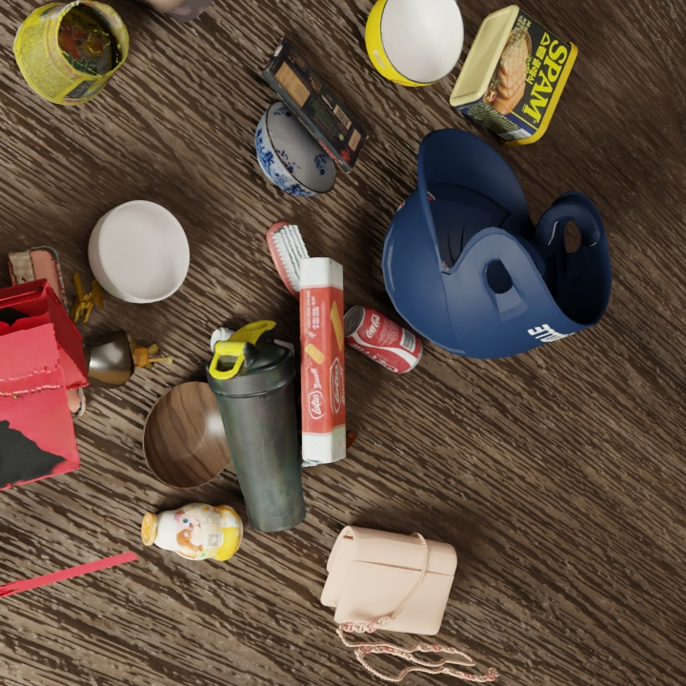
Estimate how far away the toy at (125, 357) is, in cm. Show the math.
Edges: (89, 379), (171, 358)
Physical span parallel to the image plane ≈ 9.0 cm
Apparent span = √((171 - 89)² + (379 - 358)²) = 85 px
Focal length ≈ 870 px
Depth = focal length · physical span / apparent span = 870 · 9.0 / 85 = 92.1 cm
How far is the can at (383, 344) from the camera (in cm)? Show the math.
Edges: (344, 315), (418, 362)
Physical span parallel to the image plane ≈ 10.6 cm
Apparent span = √((418 - 344)² + (362 - 315)²) = 88 px
Depth = focal length · physical span / apparent span = 870 · 10.6 / 88 = 104.8 cm
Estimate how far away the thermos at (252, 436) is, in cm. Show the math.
Edges: (251, 322), (263, 532)
Physical span parallel to the image plane ≈ 22.9 cm
Apparent span = √((263 - 251)² + (532 - 322)²) = 210 px
Depth = focal length · physical span / apparent span = 870 · 22.9 / 210 = 94.9 cm
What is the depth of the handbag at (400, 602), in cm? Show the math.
Edges: (341, 530), (497, 677)
Physical span parallel to the image plane ≈ 25.6 cm
Apparent span = √((497 - 341)² + (677 - 530)²) = 214 px
Depth = focal length · physical span / apparent span = 870 · 25.6 / 214 = 104.1 cm
